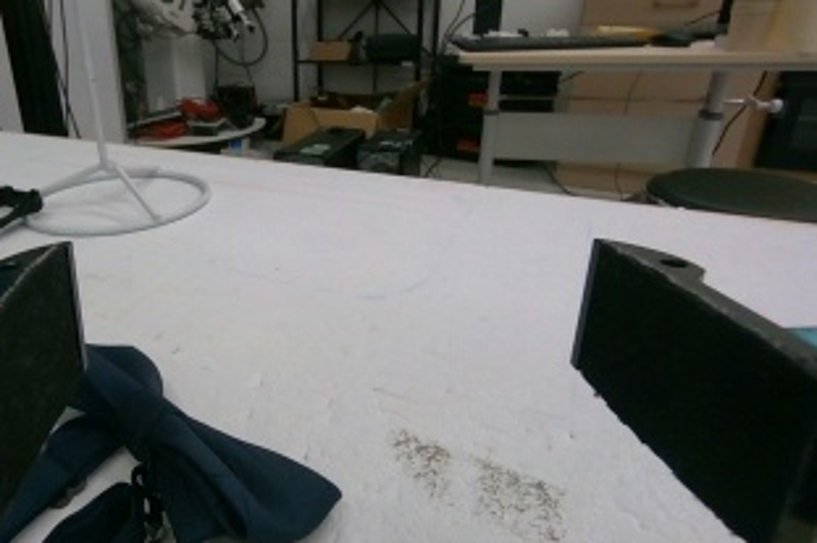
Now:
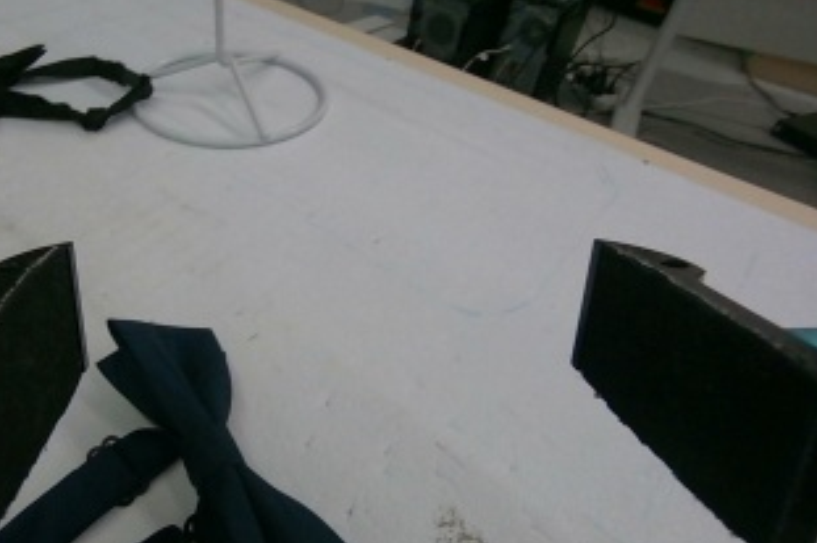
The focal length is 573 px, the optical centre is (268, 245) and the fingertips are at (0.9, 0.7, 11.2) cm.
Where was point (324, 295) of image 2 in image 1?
[238, 310]
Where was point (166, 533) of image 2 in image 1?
[115, 490]
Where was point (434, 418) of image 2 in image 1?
[366, 372]
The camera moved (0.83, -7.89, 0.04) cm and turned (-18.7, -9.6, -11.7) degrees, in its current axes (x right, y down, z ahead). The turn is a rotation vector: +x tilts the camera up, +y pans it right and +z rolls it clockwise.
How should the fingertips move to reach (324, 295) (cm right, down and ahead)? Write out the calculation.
In image 1: (238, 310)
Lens distortion: small
Without the rotation = (238, 310) rotated by (18.7, 9.6, 11.7) degrees = (342, 124)
Shift in y = 124 - 295 = -171 px
Pixels from centre = 124 - 245 = -121 px
Depth = (focal length × move down - pixels from centre × move ahead) / shift = (573 × (-7.89) - (-121) × 0.04) / (-171) = (-4520.97 - (-4.84)) / (-171) = -4516.13 / (-171) = 26.4 cm
Right of the camera = (x - centre x) × depth / focal length = (324 - 268) × 26.4 / 573 = 2.6 cm
Down from the camera = (y - centre y) × depth / focal length = (295 - 245) × 26.4 / 573 = 2.3 cm
From the fingertips = (right, down, depth) - fingertips = (2.6, 2.3, 26.4) - (0.9, 0.7, 11.2) = (1.7, 1.6, 15.2) cm
Would the fingertips close on that exact spot? no
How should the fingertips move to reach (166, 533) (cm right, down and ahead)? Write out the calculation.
In image 1: (115, 490)
Lens distortion: small
Without the rotation = (115, 490) rotated by (18.7, 9.6, 11.7) degrees = (198, 264)
Shift in y = 264 - 533 = -269 px
Pixels from centre = 264 - 245 = 19 px
Depth = (focal length × move down - pixels from centre × move ahead) / shift = (573 × (-7.89) - 19 × 0.04) / (-269) = (-4520.97 - 0.76) / (-269) = -4521.73 / (-269) = 16.8 cm
Right of the camera = (x - centre x) × depth / focal length = (166 - 268) × 16.8 / 573 = -3.0 cm
Down from the camera = (y - centre y) × depth / focal length = (533 - 245) × 16.8 / 573 = 8.4 cm
From the fingertips = (right, down, depth) - fingertips = (-3.0, 8.4, 16.8) - (0.9, 0.7, 11.2) = (-3.9, 7.7, 5.6) cm
Would the fingertips close on that exact spot? no
